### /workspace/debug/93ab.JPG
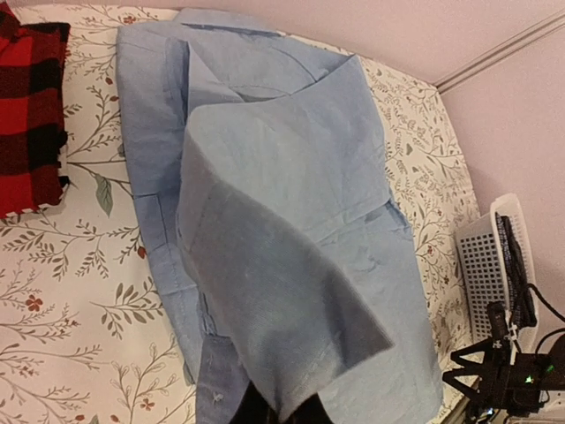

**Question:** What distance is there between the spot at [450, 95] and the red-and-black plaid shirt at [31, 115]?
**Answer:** 36 inches

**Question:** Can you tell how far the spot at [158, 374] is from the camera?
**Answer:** 9 inches

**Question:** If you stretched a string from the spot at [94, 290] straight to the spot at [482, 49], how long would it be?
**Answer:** 35 inches

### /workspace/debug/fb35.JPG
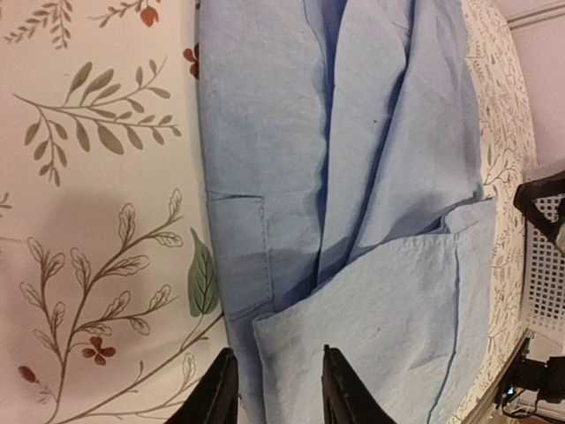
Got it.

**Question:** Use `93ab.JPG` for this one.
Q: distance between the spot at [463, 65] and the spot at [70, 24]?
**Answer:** 33 inches

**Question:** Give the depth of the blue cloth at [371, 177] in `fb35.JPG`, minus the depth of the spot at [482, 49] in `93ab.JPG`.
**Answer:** -16 inches

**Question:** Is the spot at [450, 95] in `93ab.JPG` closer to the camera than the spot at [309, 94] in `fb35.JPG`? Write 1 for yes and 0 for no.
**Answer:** 0

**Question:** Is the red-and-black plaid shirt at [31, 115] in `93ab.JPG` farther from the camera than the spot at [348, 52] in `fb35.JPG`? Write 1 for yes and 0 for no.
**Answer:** 1

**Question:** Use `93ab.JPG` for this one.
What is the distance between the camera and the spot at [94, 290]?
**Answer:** 8 inches

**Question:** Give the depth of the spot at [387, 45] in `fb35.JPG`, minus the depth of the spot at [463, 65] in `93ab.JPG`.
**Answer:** -19 inches

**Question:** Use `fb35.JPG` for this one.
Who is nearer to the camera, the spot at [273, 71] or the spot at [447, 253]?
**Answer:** the spot at [273, 71]

